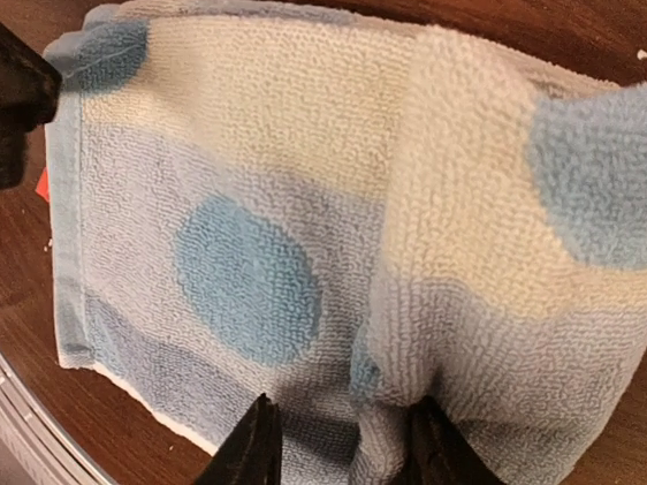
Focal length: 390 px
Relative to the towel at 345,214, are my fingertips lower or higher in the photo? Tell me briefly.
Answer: In the photo, the fingertips appear lower than the towel at 345,214.
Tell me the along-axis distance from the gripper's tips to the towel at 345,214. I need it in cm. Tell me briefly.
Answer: The towel at 345,214 is 1.3 cm ahead.
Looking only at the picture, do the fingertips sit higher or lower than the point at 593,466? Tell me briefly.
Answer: In the picture, the fingertips appear higher than the point at 593,466.
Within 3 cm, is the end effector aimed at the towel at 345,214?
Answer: No.
